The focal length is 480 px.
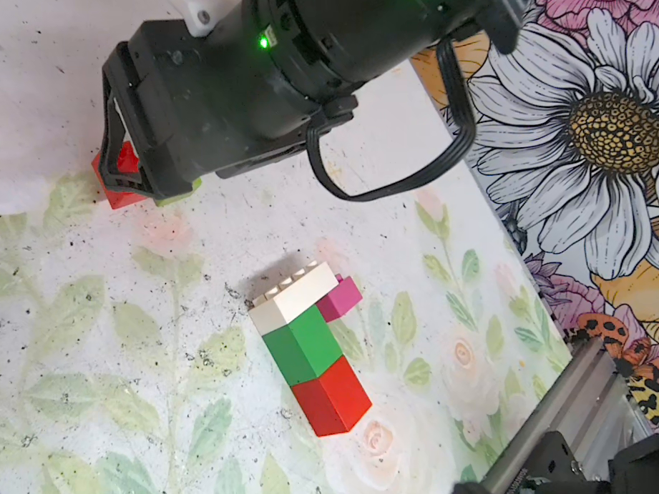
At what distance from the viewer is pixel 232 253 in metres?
0.356

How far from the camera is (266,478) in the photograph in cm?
30.7

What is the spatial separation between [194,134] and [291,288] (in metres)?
0.160

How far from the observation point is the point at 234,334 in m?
0.330

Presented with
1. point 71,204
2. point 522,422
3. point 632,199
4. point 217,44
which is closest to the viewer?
point 217,44

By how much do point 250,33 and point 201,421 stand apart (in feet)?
0.699

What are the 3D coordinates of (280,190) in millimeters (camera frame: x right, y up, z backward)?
(-47, 46, -416)

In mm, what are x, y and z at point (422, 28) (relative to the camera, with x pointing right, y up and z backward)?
(28, 68, -168)

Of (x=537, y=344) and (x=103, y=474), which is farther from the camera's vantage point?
(x=537, y=344)

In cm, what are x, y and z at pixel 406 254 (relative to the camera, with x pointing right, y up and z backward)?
(6.8, -0.7, -50.1)

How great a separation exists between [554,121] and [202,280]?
0.530 metres

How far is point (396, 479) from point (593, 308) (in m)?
0.436

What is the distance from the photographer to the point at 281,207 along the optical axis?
0.409 m

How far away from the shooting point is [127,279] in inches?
11.42

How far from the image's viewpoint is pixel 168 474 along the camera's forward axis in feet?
0.867

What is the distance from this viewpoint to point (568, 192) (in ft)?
2.252

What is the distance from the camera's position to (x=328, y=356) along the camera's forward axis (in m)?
0.339

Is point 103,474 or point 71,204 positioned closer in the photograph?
point 103,474

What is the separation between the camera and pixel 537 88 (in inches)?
26.74

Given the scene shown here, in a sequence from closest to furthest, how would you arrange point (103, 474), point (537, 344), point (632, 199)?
point (103, 474), point (537, 344), point (632, 199)

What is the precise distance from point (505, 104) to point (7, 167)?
624mm

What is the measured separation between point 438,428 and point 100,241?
31.4 centimetres

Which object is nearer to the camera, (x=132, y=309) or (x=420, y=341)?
(x=132, y=309)
